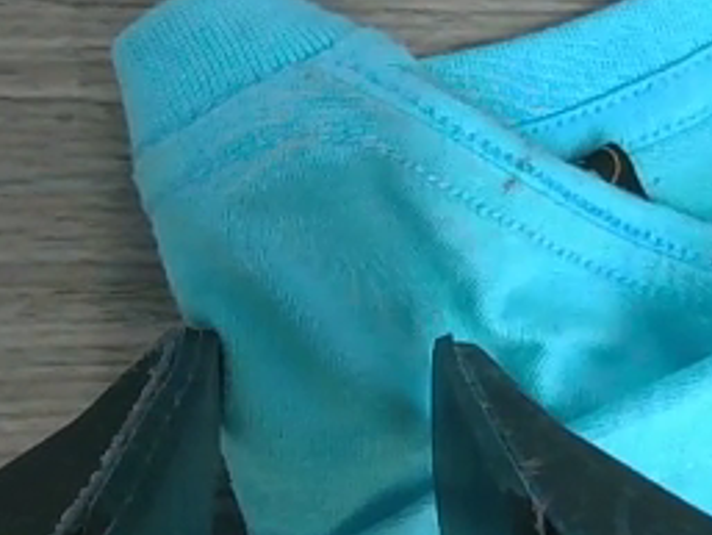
<question>From the camera, how far is the spot at x=267, y=220? (Unit: millimeters)</question>
<answer>145</answer>
<question>Compute the norm of the vector from the spot at x=267, y=220 to the spot at x=544, y=84. (Unit: millimeters)</question>
<answer>51</answer>
<question>How far is the spot at x=397, y=151 from where the picture was taken? (Unit: millimeters)</question>
<answer>147</answer>
<question>If you measured from the camera, would the spot at x=84, y=478 or the spot at x=195, y=176 be closer?</question>
<answer>spot at x=84, y=478</answer>
<question>Tell me if the spot at x=544, y=84 is farther away than the spot at x=184, y=40. True or false?</question>
<answer>True</answer>
<question>Report the depth value at the spot at x=295, y=259. (Unit: millimeters)</question>
<answer>147</answer>
